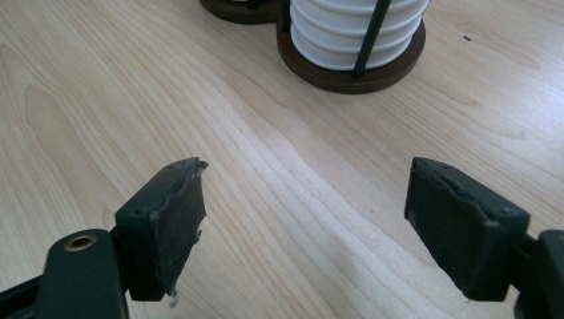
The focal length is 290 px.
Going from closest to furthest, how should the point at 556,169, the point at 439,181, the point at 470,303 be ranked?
the point at 439,181, the point at 470,303, the point at 556,169

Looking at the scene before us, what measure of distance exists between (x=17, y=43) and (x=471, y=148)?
35.0cm

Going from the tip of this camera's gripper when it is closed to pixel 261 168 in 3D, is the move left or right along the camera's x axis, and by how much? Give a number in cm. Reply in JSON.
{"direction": "left", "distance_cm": 2.1}

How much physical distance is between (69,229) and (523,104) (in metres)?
0.296

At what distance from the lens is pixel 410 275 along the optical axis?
0.149 meters

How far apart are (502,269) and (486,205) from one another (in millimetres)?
15

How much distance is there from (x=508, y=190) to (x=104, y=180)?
0.243 m

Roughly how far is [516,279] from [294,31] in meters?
0.181

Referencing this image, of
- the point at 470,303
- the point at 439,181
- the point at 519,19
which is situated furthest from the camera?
the point at 519,19

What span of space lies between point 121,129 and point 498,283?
211mm

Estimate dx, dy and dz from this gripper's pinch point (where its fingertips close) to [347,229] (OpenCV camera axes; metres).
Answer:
(0.028, 0.032, 0.048)

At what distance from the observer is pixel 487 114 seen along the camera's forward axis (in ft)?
0.618

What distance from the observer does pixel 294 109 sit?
0.196 m

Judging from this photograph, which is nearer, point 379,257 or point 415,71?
point 379,257

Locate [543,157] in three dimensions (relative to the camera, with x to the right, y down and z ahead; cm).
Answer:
(15.9, -0.1, 17.4)

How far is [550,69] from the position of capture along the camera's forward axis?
201 mm

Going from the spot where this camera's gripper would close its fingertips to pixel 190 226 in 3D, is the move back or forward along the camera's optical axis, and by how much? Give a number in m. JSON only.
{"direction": "back", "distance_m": 0.027}

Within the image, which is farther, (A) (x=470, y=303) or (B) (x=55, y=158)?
(B) (x=55, y=158)

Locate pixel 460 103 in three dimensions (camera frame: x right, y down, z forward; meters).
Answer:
(0.121, -0.038, 0.193)

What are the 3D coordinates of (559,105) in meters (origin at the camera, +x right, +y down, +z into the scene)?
(0.183, -0.035, 0.189)

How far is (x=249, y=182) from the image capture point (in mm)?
175

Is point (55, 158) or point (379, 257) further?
point (55, 158)

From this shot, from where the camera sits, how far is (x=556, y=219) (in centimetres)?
15.8

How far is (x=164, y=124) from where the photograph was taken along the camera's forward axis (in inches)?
7.72

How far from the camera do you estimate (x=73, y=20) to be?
0.245 m

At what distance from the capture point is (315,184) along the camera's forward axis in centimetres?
17.3

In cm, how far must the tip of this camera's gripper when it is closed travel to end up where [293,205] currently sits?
5.9
